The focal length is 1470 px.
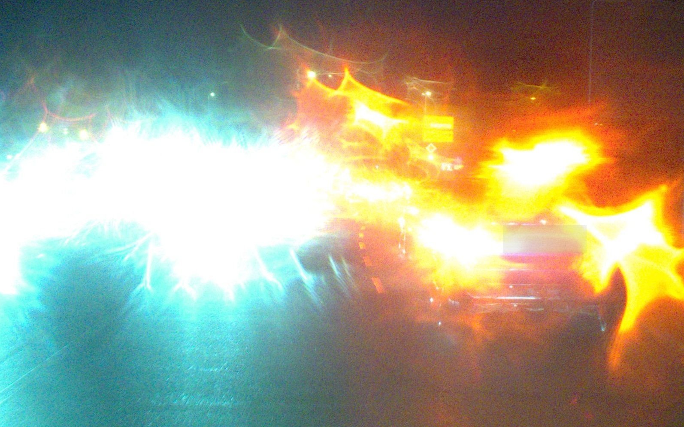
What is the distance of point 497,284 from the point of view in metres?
12.8

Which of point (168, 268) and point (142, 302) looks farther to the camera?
point (168, 268)

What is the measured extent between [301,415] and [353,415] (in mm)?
354

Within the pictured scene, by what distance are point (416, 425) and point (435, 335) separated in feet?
12.8

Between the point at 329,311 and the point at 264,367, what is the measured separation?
4.91m

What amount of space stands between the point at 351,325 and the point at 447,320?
248 centimetres

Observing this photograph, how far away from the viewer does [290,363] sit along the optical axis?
479 inches

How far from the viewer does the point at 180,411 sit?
9750 millimetres

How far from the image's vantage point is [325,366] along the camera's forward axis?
12.2 m

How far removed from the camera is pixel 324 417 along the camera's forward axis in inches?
378

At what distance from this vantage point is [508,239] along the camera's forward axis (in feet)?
42.1

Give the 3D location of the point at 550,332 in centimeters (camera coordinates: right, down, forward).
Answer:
(182, 102, 1279)

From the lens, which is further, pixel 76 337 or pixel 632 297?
pixel 76 337

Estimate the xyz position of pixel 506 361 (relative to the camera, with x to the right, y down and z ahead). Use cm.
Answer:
(142, 127, 1266)

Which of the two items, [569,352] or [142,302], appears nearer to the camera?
[569,352]

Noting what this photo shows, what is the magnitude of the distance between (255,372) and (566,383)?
2411 millimetres

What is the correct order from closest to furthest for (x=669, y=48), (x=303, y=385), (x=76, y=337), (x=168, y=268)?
(x=303, y=385)
(x=76, y=337)
(x=168, y=268)
(x=669, y=48)

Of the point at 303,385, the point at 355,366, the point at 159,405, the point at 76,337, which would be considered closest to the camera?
the point at 159,405

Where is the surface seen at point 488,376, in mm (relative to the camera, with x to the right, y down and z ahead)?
(1257, 1395, 12669)

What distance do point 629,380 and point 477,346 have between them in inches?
72.8

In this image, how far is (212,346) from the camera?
13045 millimetres

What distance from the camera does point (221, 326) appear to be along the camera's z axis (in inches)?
596

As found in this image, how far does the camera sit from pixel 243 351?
515 inches
